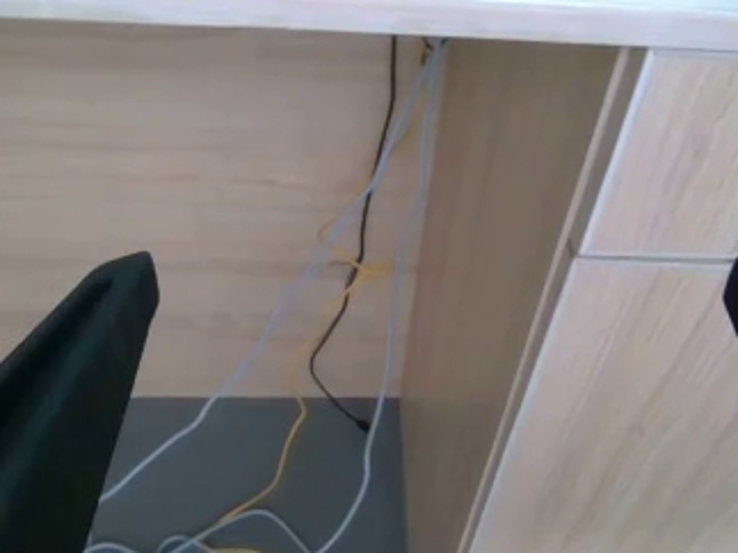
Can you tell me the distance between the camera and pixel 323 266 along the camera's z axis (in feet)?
3.568

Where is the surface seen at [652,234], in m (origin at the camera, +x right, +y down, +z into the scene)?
(0.159, -0.024, 0.419)

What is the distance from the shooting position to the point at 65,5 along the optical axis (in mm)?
316

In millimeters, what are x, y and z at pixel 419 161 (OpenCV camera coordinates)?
(65, -144, 957)

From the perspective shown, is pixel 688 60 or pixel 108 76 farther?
pixel 108 76

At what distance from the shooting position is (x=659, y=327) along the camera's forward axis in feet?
1.559

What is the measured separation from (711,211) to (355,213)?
0.646m

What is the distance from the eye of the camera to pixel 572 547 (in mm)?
692

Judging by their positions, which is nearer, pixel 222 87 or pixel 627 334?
pixel 627 334

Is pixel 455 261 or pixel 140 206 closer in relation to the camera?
pixel 455 261

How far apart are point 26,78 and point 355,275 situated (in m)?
0.487

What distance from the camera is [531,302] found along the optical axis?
0.493 metres

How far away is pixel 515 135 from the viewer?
1.795ft

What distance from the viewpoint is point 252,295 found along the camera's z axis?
1129 millimetres

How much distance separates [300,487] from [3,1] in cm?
98.3

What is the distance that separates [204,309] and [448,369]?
48.5 cm

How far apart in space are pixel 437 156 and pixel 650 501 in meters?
0.452

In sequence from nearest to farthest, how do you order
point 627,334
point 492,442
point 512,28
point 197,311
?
point 512,28, point 627,334, point 492,442, point 197,311

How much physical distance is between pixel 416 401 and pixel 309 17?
78.3 centimetres

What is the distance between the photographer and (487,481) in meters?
0.617

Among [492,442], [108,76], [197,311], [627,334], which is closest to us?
[627,334]

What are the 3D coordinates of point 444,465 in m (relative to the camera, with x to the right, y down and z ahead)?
(0.083, 0.206, 0.817)

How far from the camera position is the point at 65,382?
0.096 meters
